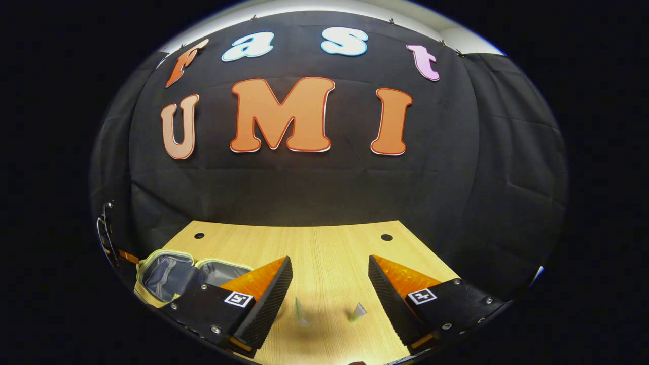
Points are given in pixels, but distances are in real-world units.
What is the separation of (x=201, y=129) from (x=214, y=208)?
41.4 centimetres

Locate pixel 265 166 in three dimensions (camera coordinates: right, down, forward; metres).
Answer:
(-0.225, -0.092, 0.587)

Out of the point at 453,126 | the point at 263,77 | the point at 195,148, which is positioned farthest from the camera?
the point at 453,126

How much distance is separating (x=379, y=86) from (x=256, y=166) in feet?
1.96

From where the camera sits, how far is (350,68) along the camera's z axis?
45.3cm

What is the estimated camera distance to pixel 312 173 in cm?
62.1

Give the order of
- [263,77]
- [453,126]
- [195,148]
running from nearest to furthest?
[263,77]
[195,148]
[453,126]

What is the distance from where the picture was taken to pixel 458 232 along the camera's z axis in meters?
0.65

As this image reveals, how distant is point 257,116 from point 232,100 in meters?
0.14

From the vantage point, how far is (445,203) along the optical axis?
27.95 inches

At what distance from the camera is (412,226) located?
81.0 centimetres

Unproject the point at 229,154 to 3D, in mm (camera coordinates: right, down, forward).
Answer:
(-372, -146, 546)

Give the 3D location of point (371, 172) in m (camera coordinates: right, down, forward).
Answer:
(0.189, -0.068, 0.647)

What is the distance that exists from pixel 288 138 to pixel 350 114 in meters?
0.24

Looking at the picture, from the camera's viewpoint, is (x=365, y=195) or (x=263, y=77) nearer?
(x=263, y=77)

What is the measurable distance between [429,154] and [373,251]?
0.55m

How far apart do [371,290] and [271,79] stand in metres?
0.85

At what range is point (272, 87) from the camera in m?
0.46

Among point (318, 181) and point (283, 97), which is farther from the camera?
point (318, 181)

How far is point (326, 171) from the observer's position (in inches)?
24.53

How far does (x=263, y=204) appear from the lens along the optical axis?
66.2 cm

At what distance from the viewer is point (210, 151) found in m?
0.53
